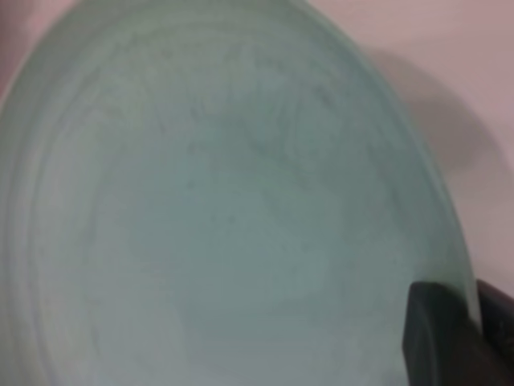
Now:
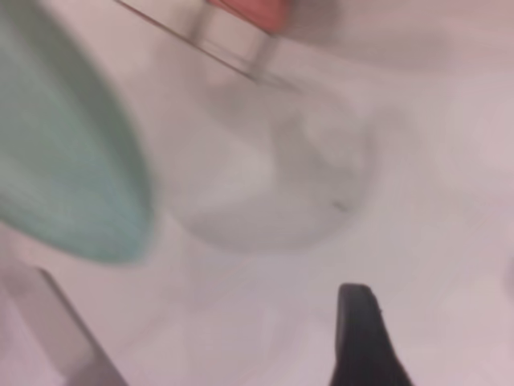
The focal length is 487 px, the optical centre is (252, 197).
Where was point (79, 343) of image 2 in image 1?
out of view
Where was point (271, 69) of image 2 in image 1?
out of view
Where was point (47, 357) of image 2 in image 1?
out of view
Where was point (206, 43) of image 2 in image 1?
out of view
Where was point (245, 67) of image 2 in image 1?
out of view
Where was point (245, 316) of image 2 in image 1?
out of view
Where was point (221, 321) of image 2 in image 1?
out of view
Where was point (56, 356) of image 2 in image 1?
out of view
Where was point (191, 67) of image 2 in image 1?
out of view
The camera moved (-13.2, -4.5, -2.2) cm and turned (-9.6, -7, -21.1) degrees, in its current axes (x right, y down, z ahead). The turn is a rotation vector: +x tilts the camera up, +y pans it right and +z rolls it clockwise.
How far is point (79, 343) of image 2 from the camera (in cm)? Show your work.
In image 1: out of view, so can't triangulate
Estimated depth ≈ 47.8 cm
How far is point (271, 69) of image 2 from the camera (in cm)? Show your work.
In image 1: out of view, so can't triangulate
Estimated depth ≈ 38.5 cm
